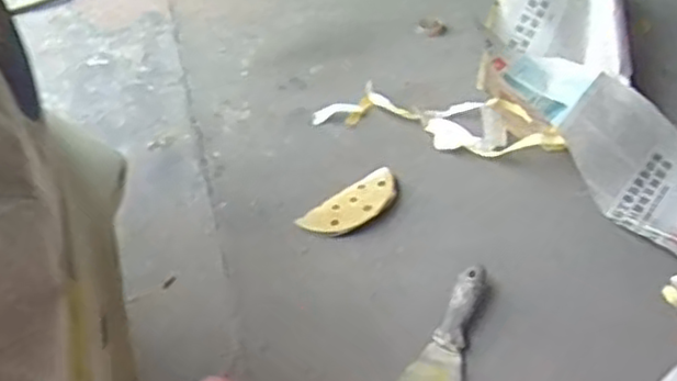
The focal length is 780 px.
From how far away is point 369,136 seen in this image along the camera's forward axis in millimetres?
1078

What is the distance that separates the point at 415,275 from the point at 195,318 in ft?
0.849

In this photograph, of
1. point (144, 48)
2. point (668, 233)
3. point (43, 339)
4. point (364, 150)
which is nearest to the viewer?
point (43, 339)

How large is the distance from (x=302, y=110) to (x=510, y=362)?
486 mm

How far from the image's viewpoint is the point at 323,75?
1149mm

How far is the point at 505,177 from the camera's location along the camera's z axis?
100.2 cm

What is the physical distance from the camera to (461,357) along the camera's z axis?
82.0 centimetres

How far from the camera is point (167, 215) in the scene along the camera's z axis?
1.005 metres

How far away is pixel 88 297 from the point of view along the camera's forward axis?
1.774 feet

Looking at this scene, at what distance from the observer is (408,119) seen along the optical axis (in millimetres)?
1094

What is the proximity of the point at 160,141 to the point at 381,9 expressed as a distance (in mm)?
479

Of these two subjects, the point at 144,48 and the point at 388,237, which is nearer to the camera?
the point at 388,237

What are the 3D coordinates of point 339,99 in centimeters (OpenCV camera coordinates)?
(0.2, -13.1, 112.3)

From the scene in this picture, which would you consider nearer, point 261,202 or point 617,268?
point 617,268

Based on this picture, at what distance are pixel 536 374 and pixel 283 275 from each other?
11.91 inches

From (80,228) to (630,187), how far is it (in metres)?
0.688

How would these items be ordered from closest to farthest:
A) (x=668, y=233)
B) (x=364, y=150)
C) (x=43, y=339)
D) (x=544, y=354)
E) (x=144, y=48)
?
(x=43, y=339)
(x=544, y=354)
(x=668, y=233)
(x=364, y=150)
(x=144, y=48)

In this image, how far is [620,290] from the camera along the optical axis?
0.870m

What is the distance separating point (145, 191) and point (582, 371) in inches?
23.17

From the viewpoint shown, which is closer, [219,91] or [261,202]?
[261,202]

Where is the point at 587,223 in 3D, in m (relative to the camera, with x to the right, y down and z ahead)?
(0.305, 0.040, 0.944)

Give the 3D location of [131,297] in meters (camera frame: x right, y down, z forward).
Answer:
(-0.244, 0.125, 0.923)

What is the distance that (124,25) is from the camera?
1.306 m
